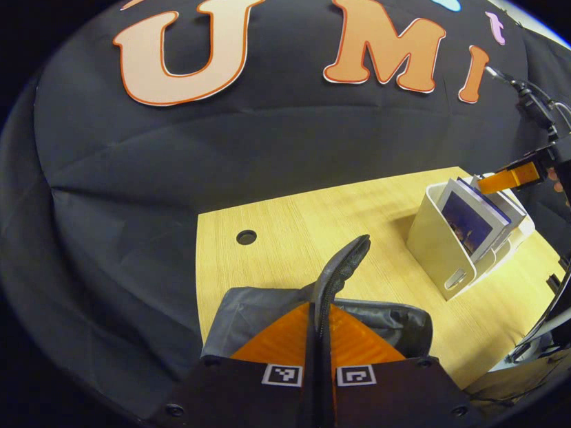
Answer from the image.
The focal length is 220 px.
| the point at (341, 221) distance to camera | 63 cm |
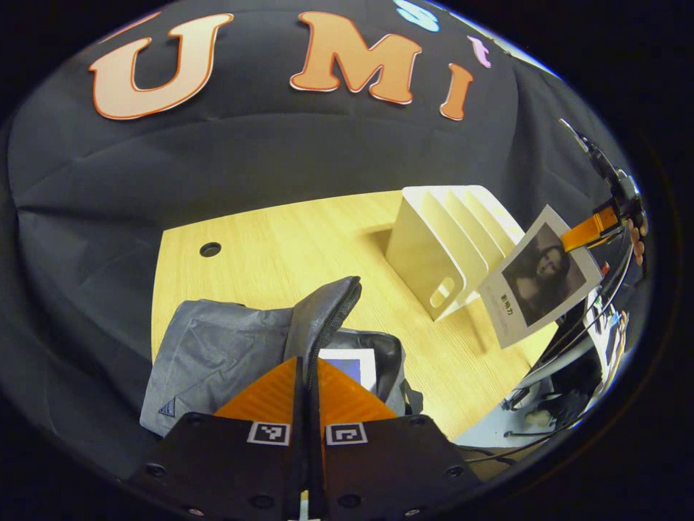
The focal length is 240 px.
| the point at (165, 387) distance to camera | 22 cm |
